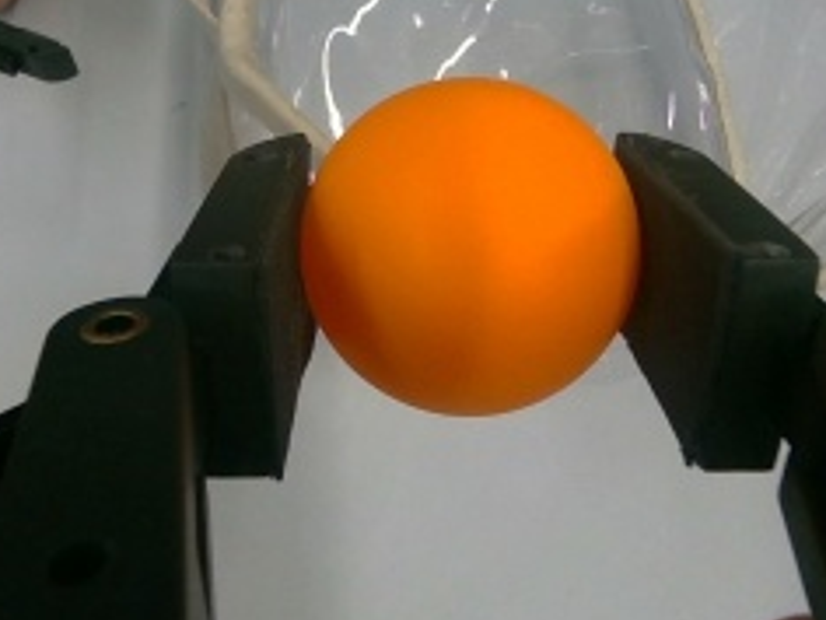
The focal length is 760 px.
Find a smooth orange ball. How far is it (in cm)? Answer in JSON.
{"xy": [470, 243], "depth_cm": 8.7}
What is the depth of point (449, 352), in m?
0.09
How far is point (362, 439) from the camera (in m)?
0.32
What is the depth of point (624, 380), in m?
0.33
